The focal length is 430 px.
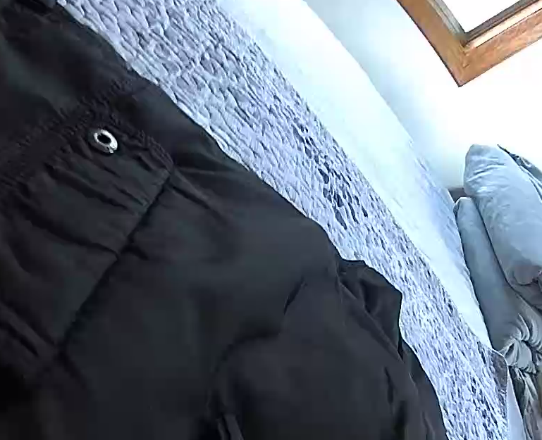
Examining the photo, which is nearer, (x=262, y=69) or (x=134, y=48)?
(x=134, y=48)

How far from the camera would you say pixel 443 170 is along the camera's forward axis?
2103 mm

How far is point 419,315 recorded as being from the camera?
0.646m

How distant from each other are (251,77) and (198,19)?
110mm

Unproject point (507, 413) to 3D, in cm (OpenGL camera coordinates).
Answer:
(66.8, -45.0, -94.5)

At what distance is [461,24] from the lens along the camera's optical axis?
189.3 cm

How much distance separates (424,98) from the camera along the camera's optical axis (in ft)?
6.571

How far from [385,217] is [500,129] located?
1.731 metres

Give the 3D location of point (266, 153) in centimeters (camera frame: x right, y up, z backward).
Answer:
(-0.2, 6.8, -44.2)

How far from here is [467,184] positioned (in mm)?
1567

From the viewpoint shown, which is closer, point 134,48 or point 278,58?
point 134,48

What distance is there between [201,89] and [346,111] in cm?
61.1

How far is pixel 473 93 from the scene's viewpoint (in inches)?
77.75

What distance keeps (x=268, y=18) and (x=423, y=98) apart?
1354 mm

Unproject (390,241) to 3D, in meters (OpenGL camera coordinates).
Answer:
(0.203, -0.029, -0.709)

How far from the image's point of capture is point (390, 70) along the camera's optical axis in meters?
1.952

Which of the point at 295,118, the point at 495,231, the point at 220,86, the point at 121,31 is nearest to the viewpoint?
the point at 121,31

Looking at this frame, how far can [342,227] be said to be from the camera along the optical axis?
531mm

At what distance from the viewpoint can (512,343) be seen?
3.676 feet

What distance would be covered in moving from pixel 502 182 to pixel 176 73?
4.481ft

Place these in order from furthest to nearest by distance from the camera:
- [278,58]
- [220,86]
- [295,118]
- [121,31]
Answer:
[278,58] → [295,118] → [220,86] → [121,31]

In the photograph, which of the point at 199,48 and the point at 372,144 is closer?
the point at 199,48

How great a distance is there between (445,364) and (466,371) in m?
0.176
